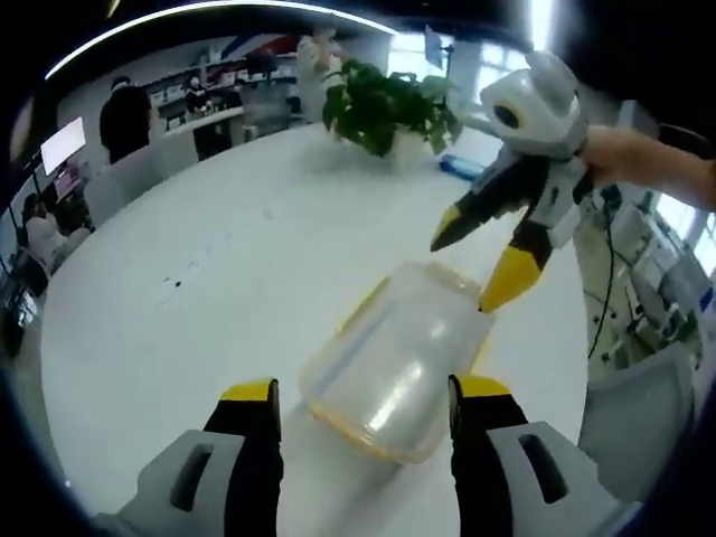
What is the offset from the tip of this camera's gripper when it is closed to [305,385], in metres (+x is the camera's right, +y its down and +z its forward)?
(-0.053, 0.059, 0.075)

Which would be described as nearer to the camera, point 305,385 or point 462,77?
point 305,385

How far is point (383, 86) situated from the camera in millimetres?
426

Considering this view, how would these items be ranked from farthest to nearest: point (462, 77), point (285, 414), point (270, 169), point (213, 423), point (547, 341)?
point (462, 77)
point (270, 169)
point (547, 341)
point (285, 414)
point (213, 423)

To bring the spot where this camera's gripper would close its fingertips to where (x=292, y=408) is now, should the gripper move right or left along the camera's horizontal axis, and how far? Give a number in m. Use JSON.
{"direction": "left", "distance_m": 0.066}

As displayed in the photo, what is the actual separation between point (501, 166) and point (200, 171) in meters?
0.822

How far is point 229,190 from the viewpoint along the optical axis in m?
0.484

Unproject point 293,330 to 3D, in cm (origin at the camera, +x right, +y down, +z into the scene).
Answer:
(-7.9, 6.9, 25.1)

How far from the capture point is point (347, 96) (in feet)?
1.456

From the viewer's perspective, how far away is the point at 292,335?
247mm

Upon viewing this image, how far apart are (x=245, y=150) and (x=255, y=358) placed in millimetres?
805

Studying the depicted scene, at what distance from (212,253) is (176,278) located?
7.5 centimetres

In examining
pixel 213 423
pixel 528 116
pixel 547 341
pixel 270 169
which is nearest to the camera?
pixel 213 423

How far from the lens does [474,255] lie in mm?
361

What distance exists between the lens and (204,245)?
1.125 feet

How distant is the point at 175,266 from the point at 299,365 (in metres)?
0.281

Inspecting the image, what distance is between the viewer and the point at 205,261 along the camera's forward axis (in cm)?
31.6

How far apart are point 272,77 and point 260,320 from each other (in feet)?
16.084

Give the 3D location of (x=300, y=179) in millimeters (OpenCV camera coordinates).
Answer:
(-151, -210, 519)

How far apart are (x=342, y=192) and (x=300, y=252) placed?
0.196 m

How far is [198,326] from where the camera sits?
0.238 metres

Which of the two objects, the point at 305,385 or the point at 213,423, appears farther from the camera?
the point at 305,385

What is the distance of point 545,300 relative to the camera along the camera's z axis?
298 mm

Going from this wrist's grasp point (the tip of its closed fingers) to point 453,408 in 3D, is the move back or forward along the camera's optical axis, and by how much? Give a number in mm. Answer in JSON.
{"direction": "back", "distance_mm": 37}

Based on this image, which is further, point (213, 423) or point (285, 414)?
point (285, 414)

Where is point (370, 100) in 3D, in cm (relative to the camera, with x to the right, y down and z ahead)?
(1.4, -37.4, 43.2)

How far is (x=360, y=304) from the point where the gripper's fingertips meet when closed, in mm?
151
